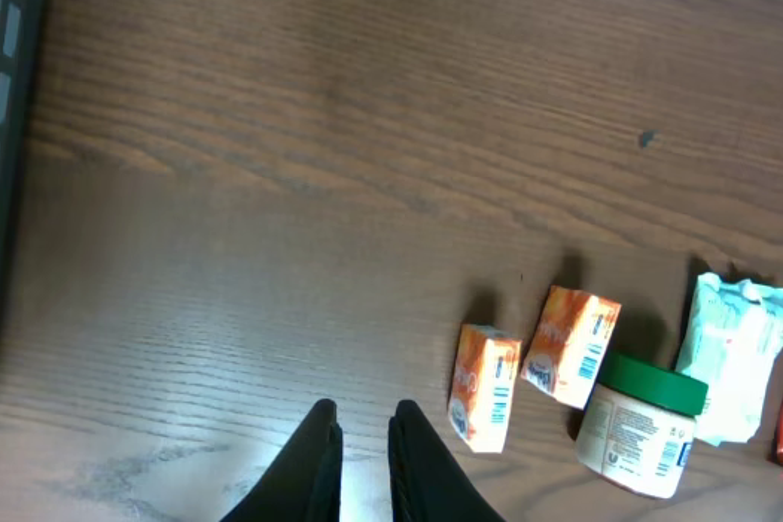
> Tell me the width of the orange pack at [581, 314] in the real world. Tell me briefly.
That'd be about 4.8 centimetres.
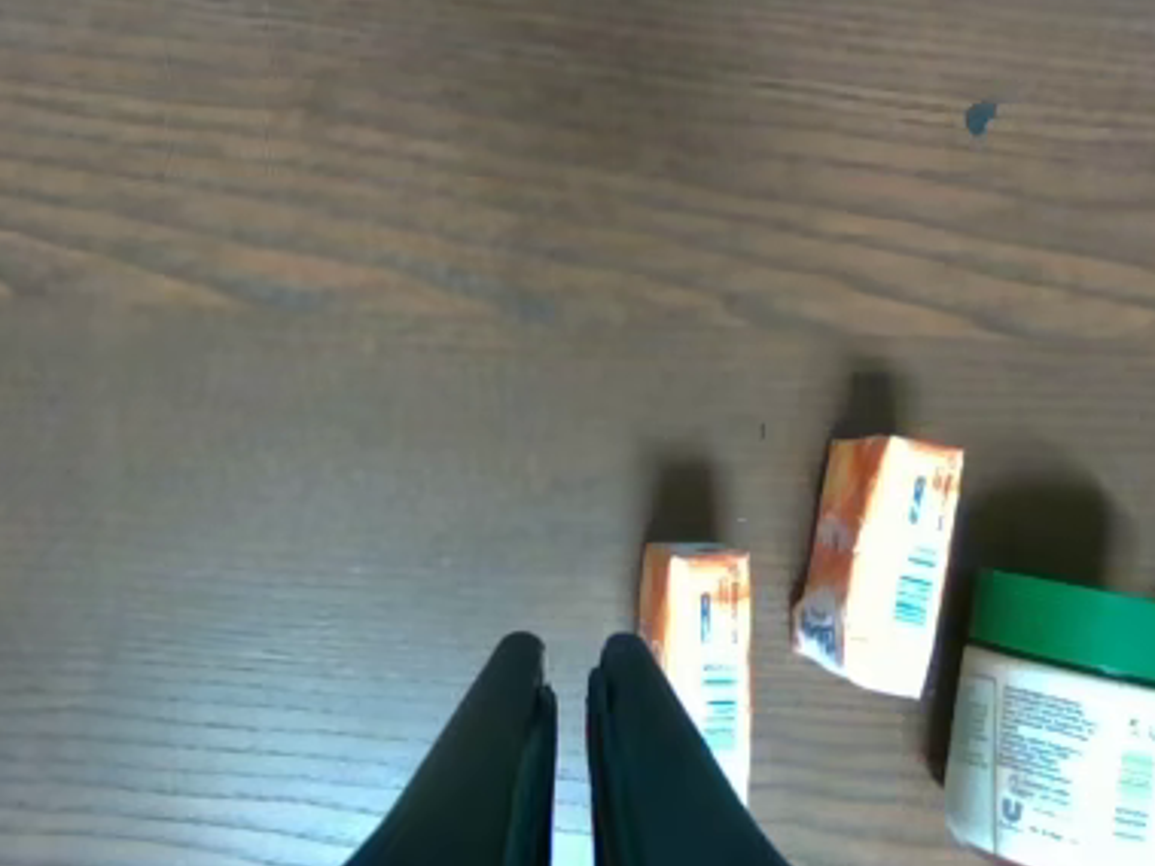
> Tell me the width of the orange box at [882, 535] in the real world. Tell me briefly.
That'd be about 4.3 centimetres.
